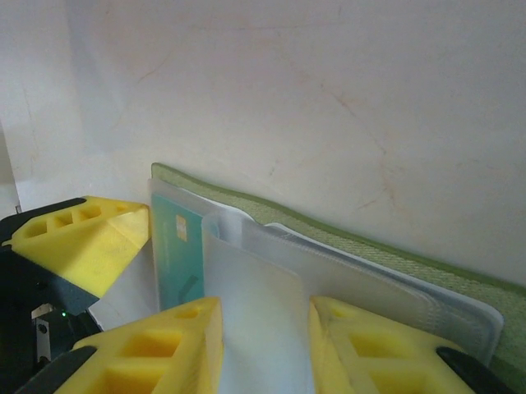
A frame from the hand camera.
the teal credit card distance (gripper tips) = 2.8 inches
